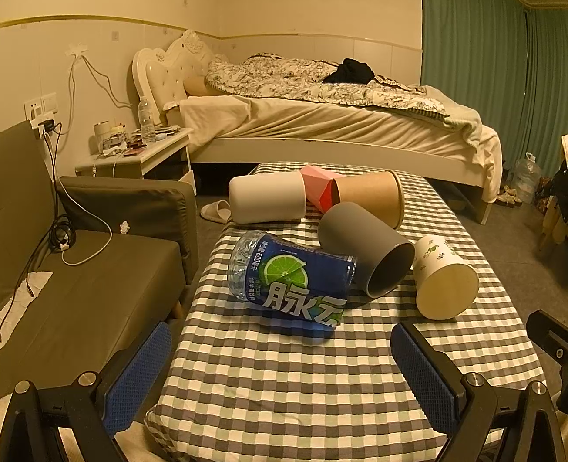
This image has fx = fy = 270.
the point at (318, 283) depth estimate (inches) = 8.3
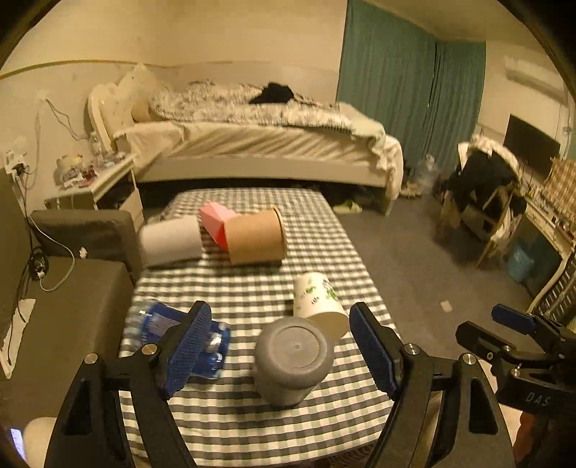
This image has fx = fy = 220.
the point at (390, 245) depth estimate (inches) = 52.1
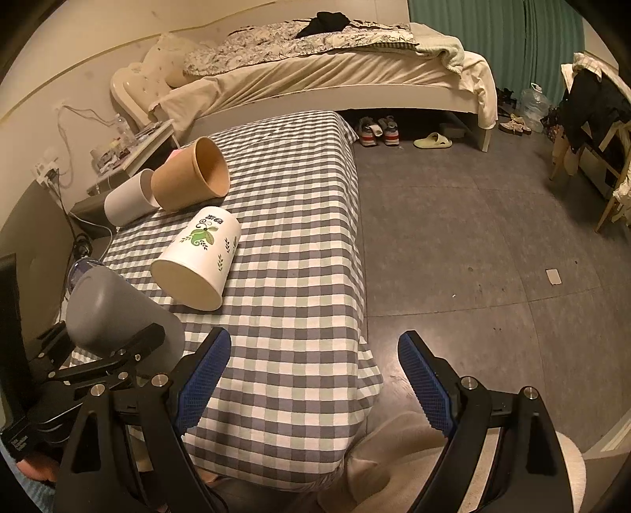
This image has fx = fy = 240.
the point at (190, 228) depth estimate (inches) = 7.5
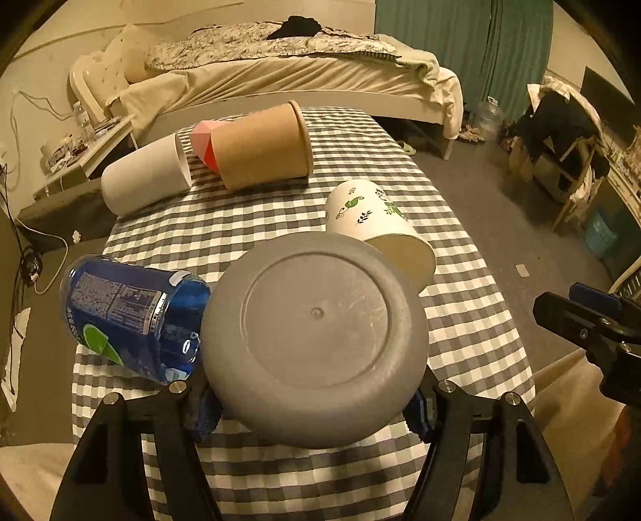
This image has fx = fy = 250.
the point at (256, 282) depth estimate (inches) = 3.0
